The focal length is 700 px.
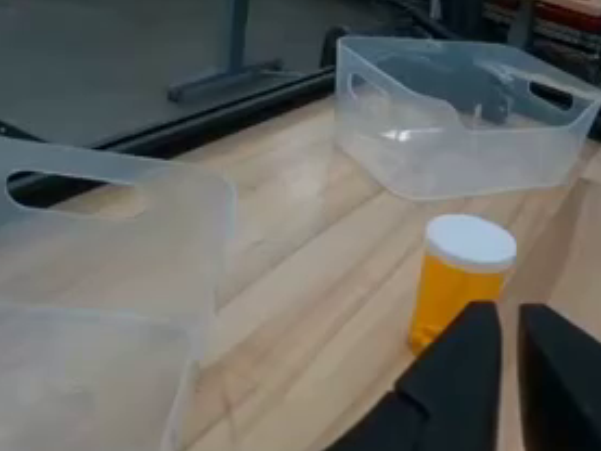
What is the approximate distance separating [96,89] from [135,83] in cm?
17.6

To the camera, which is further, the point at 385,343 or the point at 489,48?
the point at 489,48

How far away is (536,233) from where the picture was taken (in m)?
0.484

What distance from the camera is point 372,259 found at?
42.7 centimetres

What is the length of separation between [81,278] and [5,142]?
0.282 ft

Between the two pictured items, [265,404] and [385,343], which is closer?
[265,404]

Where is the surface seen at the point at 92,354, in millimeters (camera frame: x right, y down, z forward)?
(-87, 56, 329)

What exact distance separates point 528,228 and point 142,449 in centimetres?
31.3

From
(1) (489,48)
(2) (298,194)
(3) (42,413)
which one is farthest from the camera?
(1) (489,48)

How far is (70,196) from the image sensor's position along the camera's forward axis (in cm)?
44.9

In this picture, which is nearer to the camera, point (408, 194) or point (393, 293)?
point (393, 293)

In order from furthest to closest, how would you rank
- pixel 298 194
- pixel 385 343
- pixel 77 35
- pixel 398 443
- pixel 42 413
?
1. pixel 77 35
2. pixel 298 194
3. pixel 385 343
4. pixel 42 413
5. pixel 398 443

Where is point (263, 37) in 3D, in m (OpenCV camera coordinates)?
(-0.157, -0.885, 3.412)

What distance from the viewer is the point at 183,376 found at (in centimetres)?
31.0

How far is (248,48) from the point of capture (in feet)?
10.502

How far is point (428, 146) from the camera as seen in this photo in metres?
0.492

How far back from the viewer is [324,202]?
1.582 feet

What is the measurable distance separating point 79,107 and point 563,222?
92.65 inches

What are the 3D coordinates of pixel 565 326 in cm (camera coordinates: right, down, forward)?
(3.5, 1.4, 9.0)

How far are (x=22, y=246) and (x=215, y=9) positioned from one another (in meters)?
3.906

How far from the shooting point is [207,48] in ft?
11.235

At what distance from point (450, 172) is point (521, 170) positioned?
7.1 centimetres

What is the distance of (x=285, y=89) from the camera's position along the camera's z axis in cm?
62.9
